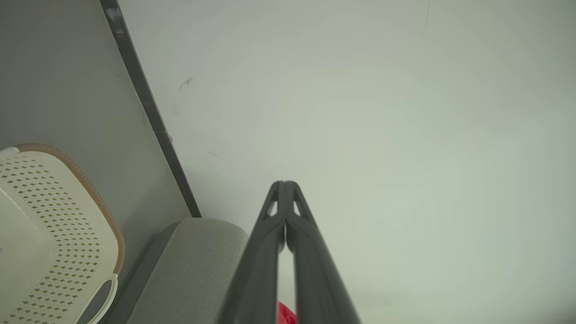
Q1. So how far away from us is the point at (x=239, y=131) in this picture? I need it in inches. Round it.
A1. That's 31 inches.

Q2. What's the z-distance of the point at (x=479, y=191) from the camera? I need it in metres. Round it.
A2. 0.86 metres or so.

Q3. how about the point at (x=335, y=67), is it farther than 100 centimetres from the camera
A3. No

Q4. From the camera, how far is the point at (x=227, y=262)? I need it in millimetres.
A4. The depth is 629 millimetres.

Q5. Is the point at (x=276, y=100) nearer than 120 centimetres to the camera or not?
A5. Yes

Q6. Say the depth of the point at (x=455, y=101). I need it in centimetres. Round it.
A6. 68 centimetres or so.

